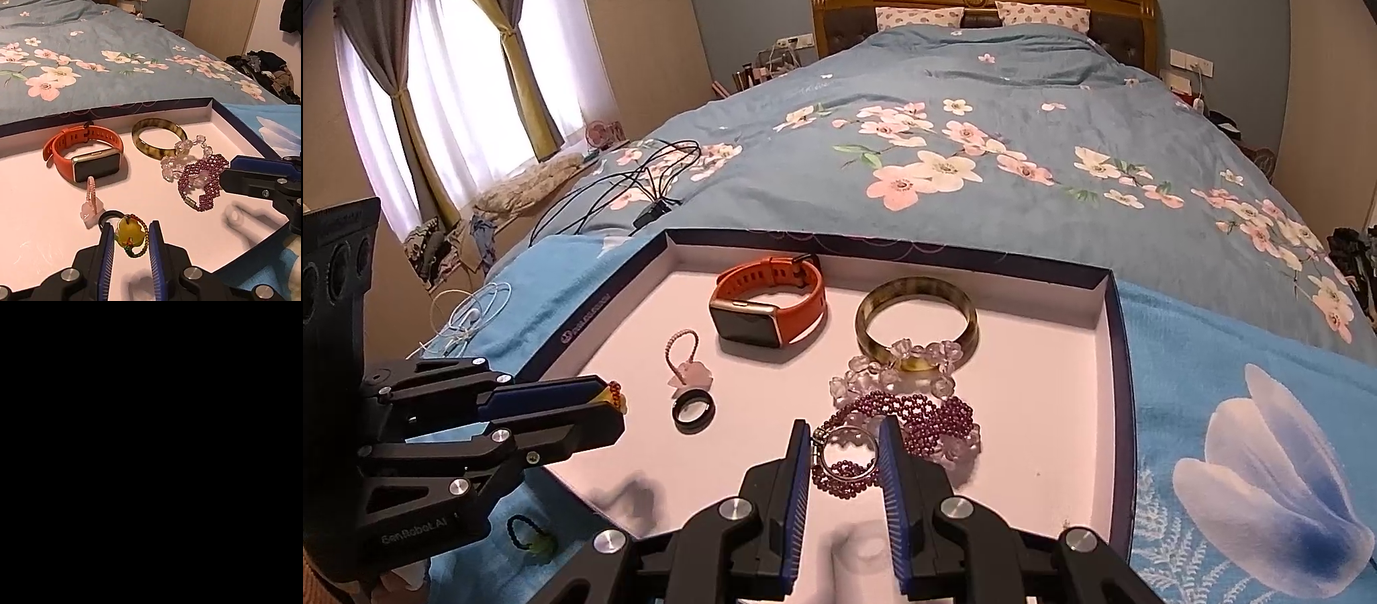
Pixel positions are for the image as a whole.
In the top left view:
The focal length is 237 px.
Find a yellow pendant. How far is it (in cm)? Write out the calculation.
Position in the image: (128, 234)
Edge pixels: (120, 246), (145, 225)
Apparent size = sqrt((145 - 120)^2 + (246 - 225)^2) = 33 px
Physical size: about 1.8 cm
Depth = focal length * physical size / apparent size = 237 * 1.8 / 33 = 12.9 cm
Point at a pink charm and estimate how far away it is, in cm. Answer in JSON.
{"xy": [91, 207], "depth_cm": 17.1}
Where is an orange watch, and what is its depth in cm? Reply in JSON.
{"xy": [89, 159], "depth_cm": 18.8}
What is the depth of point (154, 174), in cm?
21.9
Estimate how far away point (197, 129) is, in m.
0.287
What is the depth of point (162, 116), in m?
0.275
